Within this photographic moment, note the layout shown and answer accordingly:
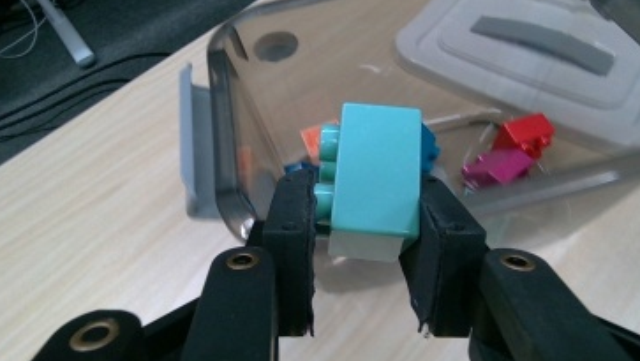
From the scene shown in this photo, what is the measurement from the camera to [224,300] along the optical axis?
0.200 ft

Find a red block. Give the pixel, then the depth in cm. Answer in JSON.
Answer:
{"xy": [522, 134], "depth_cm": 27.3}

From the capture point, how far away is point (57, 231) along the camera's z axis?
316mm

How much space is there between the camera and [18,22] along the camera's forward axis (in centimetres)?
166.0

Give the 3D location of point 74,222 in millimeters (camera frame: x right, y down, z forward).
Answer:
(-204, 35, 319)

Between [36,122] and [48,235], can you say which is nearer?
[48,235]

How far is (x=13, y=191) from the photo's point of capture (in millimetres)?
346

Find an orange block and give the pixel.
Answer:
(314, 136)

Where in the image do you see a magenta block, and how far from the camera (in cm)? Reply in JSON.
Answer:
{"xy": [492, 164], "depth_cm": 26.2}

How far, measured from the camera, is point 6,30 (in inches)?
64.34

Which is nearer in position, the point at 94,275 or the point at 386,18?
the point at 386,18

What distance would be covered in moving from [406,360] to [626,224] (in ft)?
0.60

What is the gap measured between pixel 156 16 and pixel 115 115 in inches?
55.71

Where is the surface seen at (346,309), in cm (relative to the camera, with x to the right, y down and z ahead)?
(1.8, 8.6, 25.5)

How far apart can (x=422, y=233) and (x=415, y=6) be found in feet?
0.70

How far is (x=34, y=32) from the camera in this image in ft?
5.27

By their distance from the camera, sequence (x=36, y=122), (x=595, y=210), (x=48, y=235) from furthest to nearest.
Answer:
(x=36, y=122), (x=48, y=235), (x=595, y=210)

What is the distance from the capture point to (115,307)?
274 mm

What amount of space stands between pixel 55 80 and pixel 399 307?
1.62 meters

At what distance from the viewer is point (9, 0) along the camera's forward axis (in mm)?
1668
